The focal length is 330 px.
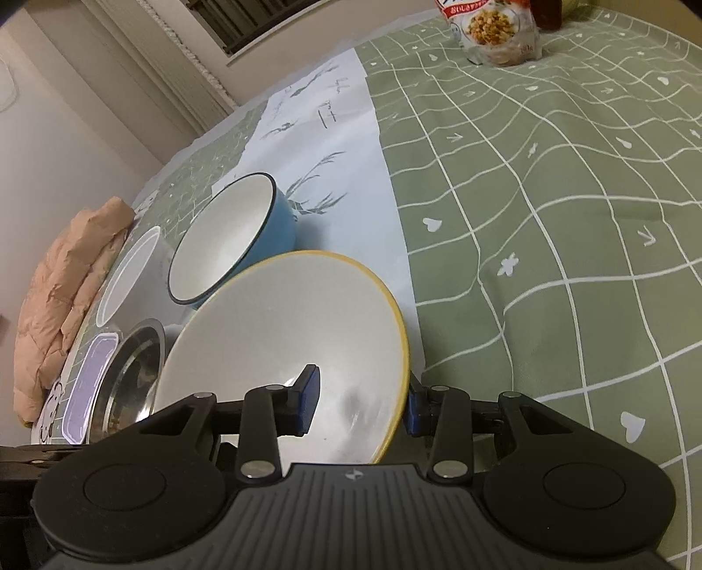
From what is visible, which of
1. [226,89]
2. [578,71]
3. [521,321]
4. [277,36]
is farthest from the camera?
[226,89]

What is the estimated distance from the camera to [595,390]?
0.10 meters

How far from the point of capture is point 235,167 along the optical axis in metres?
0.58

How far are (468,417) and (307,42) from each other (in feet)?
7.19

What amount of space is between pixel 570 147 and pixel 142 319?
1.308 ft

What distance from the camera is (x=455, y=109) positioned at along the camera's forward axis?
1.003ft

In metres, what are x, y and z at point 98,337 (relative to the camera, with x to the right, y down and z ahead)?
(-0.390, 0.064, 0.381)

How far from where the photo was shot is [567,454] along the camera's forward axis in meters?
0.05

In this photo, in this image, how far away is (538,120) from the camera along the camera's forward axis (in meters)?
0.19

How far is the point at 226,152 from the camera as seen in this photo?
2.326 ft

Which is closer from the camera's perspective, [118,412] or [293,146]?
[118,412]

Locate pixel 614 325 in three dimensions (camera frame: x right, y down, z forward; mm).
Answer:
(113, 13, 109)

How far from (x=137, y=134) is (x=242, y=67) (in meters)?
0.80

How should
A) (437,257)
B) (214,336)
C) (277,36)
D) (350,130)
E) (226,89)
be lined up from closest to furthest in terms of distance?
(214,336), (437,257), (350,130), (277,36), (226,89)

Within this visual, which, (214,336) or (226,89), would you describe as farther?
(226,89)

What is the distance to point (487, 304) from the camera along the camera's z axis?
0.16 m

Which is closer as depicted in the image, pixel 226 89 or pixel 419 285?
pixel 419 285

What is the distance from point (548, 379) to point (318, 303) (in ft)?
0.38

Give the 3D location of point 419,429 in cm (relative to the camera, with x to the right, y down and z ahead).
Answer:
(1.9, 4.0, 9.2)

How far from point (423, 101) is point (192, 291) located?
339 millimetres

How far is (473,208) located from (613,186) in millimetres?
104

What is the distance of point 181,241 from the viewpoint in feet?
0.99

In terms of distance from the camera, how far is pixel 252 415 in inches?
3.02
